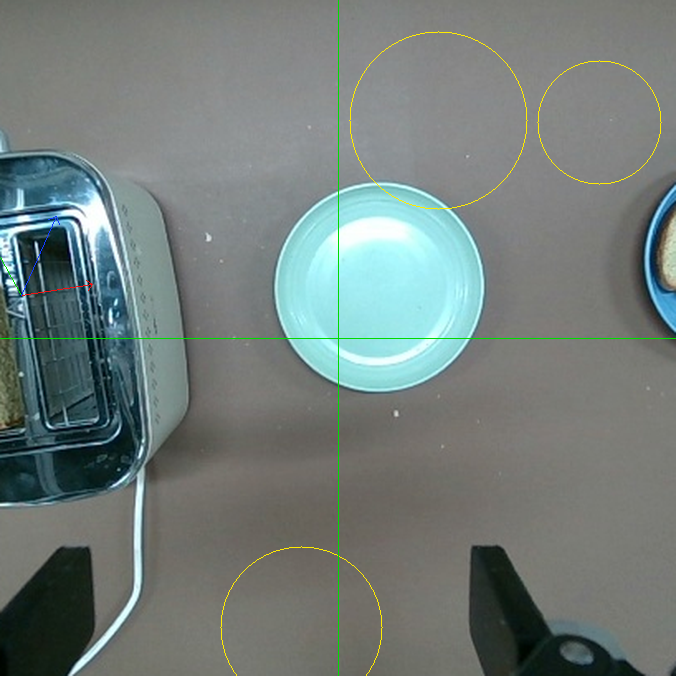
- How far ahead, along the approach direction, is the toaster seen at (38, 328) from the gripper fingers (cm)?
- 28.6 centimetres.
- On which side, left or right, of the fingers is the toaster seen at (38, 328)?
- Left.
